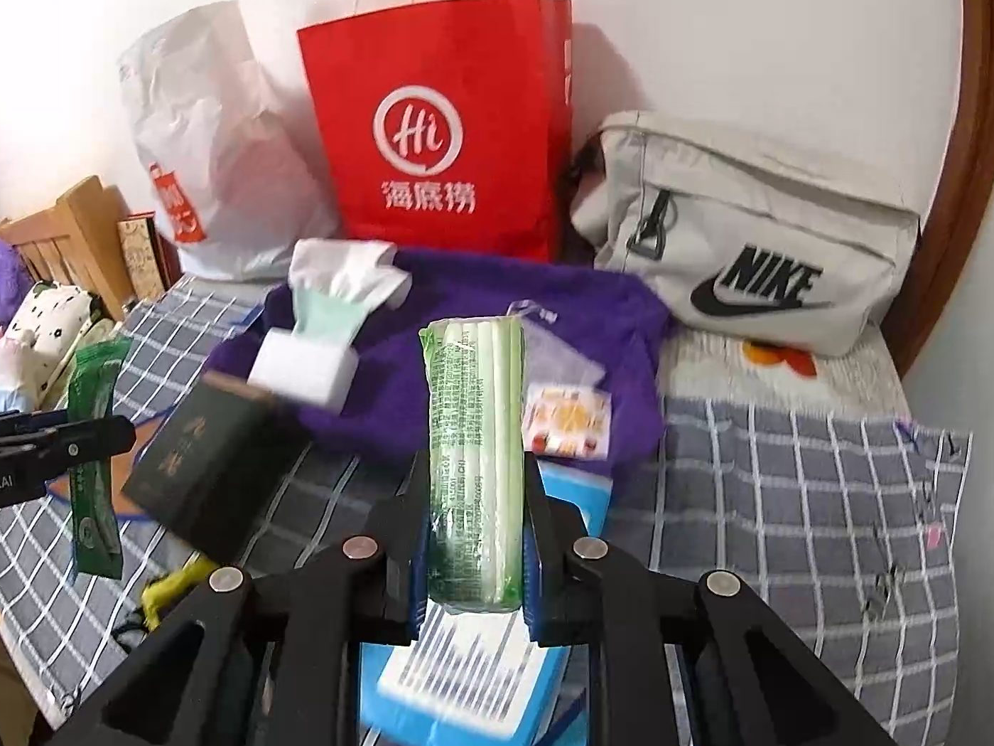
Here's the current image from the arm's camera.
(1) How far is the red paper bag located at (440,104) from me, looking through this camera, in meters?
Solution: About 0.323 meters.
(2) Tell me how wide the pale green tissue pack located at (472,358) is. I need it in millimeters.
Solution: 21 millimeters or so.
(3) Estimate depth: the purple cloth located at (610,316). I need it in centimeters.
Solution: About 36.2 centimeters.
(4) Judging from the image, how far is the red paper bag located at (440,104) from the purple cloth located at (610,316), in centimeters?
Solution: 23.1 centimeters or so.
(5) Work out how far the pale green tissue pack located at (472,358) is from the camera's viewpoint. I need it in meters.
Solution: 0.109 meters, roughly.
